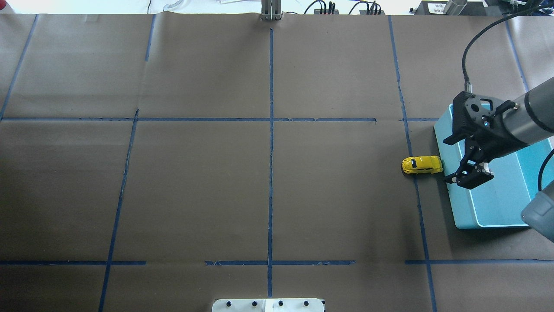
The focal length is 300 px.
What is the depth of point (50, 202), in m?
0.80
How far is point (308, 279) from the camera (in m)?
0.74
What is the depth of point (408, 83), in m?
0.94
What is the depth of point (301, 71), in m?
0.96
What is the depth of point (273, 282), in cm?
74.0
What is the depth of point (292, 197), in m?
0.82
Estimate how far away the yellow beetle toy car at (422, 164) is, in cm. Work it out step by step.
True span: about 10.5 cm
Edge pixels: (402, 164), (442, 164)
Span in the image = 442 - 402 = 40 px
Depth = focal length * true span / span in the image = 300 * 10.5 / 40 = 78.8 cm
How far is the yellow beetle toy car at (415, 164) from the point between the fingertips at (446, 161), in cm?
16.3
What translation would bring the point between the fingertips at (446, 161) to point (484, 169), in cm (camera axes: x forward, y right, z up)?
-11.9, 0.1, -1.1
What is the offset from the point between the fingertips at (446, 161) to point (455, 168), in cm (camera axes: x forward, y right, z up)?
13.3, 9.6, -2.1
